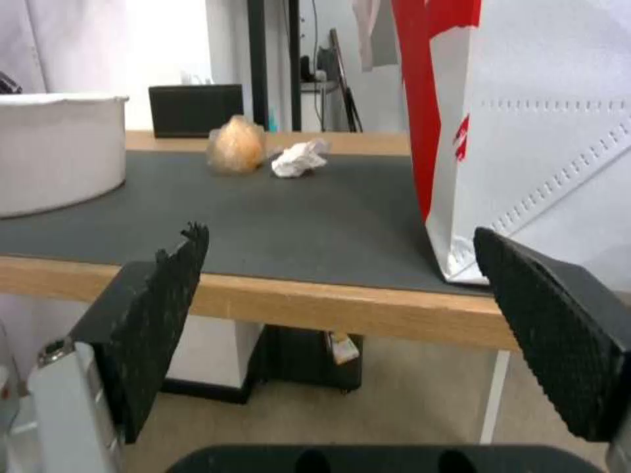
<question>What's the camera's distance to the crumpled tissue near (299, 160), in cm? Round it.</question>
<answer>Approx. 47 centimetres</answer>
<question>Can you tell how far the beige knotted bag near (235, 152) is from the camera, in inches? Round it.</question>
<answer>Approx. 19 inches</answer>
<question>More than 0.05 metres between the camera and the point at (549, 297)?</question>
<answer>Yep</answer>
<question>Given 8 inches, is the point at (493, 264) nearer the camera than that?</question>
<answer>Yep</answer>
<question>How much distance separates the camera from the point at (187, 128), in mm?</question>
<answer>Approx. 789 millimetres</answer>
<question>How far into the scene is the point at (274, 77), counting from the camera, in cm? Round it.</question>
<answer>Approx. 134 centimetres</answer>
